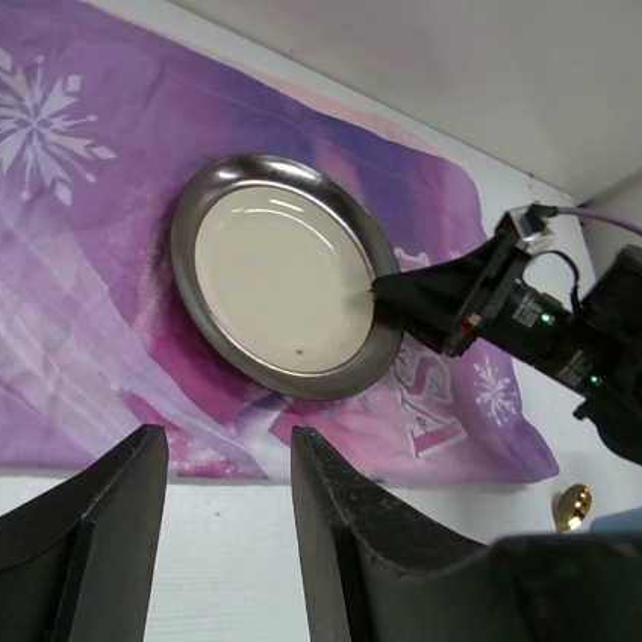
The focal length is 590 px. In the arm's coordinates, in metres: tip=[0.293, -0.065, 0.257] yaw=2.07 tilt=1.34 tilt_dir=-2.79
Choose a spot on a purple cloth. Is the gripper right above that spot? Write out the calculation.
Purple cloth: pixel (67, 347)
Spot straight below the gripper: (24, 547)
Offset right in the image ≈ 0.009 m
Offset up in the image ≈ 0.126 m
Image right, in the arm's axes = (cos(yaw), sin(yaw)) = (cos(2.07), sin(2.07)) = (-0.479, 0.878)
Image up, in the arm's axes = (-sin(yaw), cos(yaw)) = (-0.878, -0.479)
Move = offset right × image right + offset up × image up = 0.009 × (-0.479, 0.878) + 0.126 × (-0.878, -0.479) = (-0.115, -0.052) m
Goal = tip + move = (0.293, -0.065) + (-0.115, -0.052) = (0.178, -0.117) m
Length of the move = √((-0.115)² + (-0.052)²) = 0.126 m
Lined up (within 0.02 m)? 0.126 ≥ 0.02, so no
